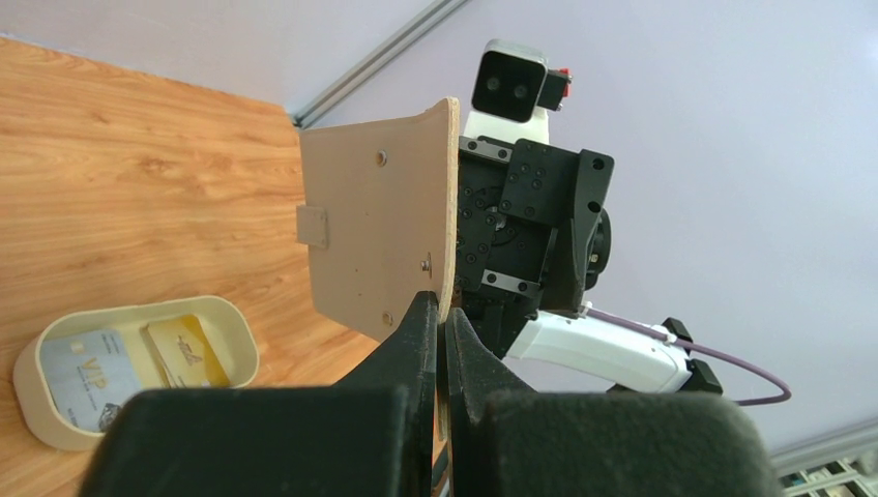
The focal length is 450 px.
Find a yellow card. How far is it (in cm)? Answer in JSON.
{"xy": [187, 359], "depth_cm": 44.1}
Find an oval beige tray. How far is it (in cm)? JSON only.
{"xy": [224, 323], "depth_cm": 48.2}
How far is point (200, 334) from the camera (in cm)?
46.6
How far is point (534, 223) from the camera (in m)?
0.28
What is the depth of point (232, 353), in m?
0.48
